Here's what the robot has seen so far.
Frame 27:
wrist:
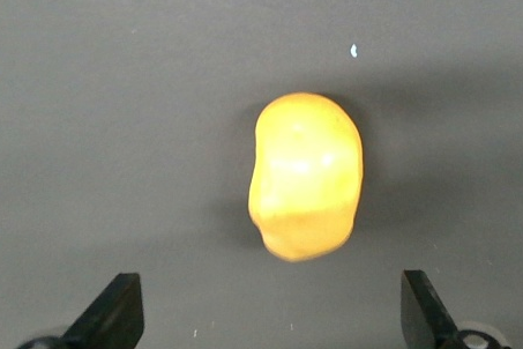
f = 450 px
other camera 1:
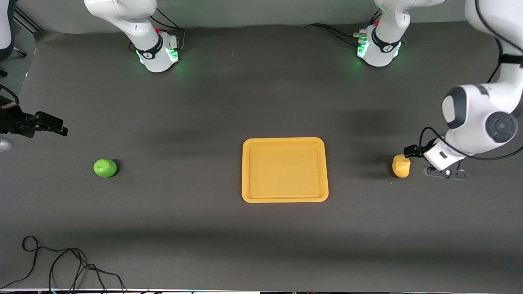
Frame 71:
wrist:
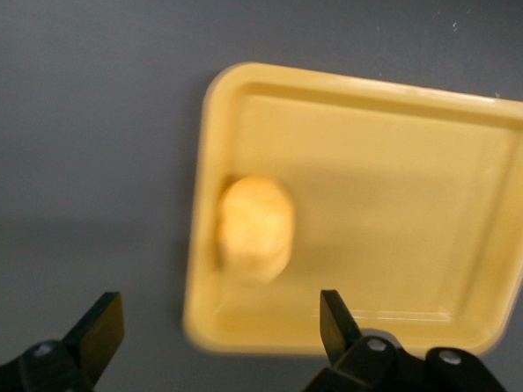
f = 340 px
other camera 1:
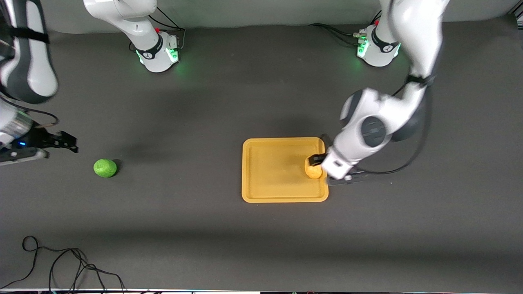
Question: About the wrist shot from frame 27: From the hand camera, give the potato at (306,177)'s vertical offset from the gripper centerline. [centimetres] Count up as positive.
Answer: +3.4

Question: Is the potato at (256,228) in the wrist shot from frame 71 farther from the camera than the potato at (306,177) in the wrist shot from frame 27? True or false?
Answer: True.

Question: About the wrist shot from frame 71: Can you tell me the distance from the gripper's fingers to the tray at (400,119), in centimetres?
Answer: 25.0

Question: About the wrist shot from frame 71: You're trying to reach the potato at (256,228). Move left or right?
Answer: right

